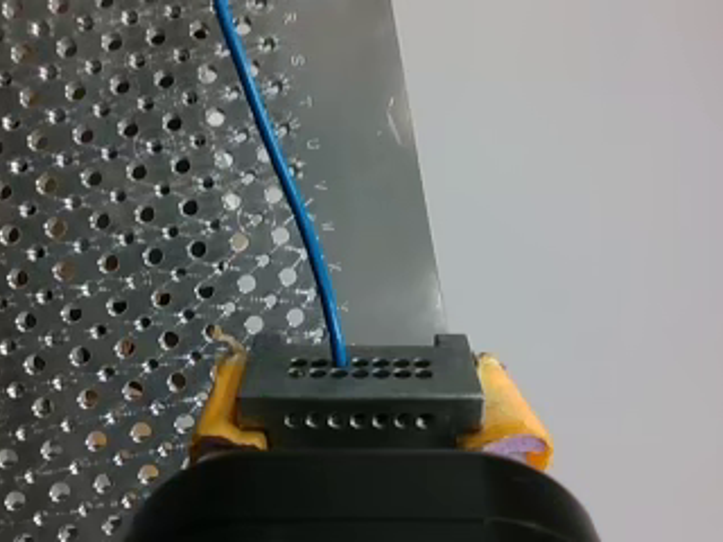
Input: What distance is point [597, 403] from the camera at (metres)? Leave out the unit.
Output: 0.358
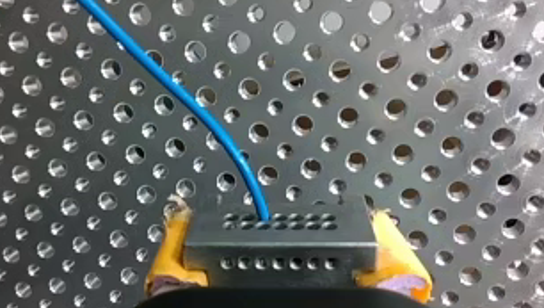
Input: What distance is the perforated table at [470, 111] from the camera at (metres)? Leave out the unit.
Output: 0.221
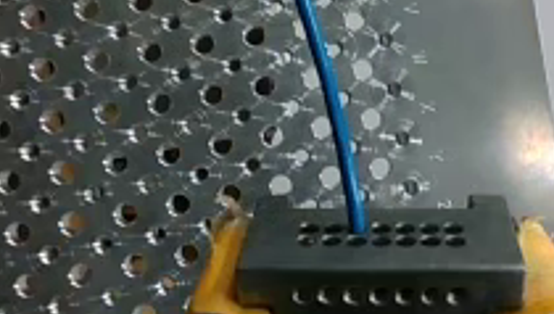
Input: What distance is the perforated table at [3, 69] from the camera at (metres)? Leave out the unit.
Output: 0.313
